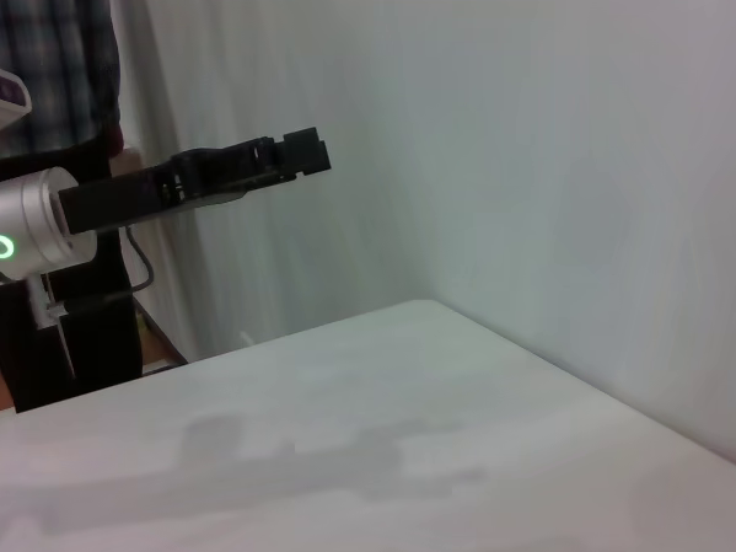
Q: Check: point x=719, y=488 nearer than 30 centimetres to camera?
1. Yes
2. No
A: 2. No
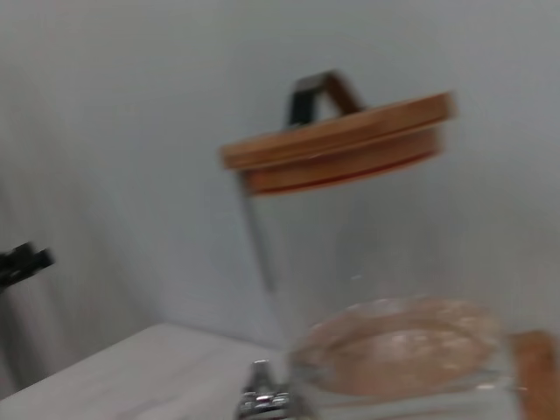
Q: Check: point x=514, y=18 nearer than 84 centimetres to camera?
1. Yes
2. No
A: 1. Yes
